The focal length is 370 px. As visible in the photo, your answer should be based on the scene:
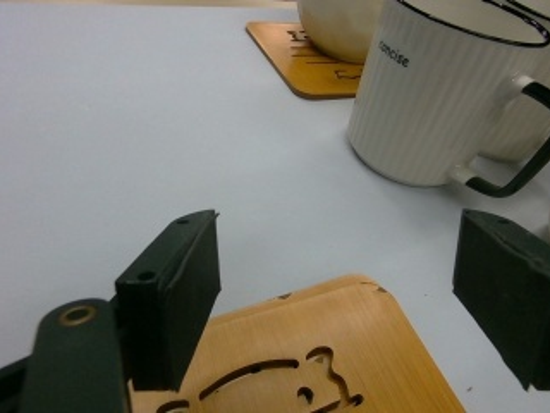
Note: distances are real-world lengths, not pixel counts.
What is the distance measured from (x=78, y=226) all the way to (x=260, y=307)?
0.309 ft

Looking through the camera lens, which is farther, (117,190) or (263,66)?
(263,66)

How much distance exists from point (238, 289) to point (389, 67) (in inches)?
5.47

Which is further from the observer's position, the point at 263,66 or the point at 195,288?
the point at 263,66

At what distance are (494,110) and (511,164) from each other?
0.10 m

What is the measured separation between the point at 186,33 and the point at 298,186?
0.21 metres

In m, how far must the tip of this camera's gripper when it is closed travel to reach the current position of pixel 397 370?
0.07

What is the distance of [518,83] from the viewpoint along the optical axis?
0.17 m

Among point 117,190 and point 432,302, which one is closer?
point 432,302

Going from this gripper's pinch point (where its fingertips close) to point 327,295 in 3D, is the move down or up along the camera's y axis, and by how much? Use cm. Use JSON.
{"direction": "down", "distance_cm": 3.0}

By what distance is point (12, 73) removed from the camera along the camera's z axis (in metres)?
0.26

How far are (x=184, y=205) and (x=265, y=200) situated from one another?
4.2 centimetres

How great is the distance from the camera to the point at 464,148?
20.5 cm

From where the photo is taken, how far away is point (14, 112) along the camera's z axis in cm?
22.9

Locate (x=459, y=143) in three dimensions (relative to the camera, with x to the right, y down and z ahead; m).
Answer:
(0.104, -0.035, 0.201)

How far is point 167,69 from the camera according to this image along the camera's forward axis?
290mm

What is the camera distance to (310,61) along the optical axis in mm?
327

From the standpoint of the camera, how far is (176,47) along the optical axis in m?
0.32

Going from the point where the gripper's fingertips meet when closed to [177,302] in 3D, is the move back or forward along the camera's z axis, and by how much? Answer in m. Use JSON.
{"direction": "back", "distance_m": 0.039}

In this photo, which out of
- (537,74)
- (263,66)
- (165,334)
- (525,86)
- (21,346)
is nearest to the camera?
(165,334)

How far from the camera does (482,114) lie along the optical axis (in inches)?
7.39

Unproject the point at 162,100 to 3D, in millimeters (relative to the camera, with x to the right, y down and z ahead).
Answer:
(-76, -72, 260)

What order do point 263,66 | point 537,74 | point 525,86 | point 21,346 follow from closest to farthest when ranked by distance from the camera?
point 21,346, point 525,86, point 537,74, point 263,66

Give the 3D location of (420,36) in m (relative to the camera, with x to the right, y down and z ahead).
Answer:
(0.070, -0.082, 0.174)

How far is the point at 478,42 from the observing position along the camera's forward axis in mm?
162

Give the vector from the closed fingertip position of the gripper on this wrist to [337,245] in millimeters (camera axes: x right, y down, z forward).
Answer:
(13, 12, 78)
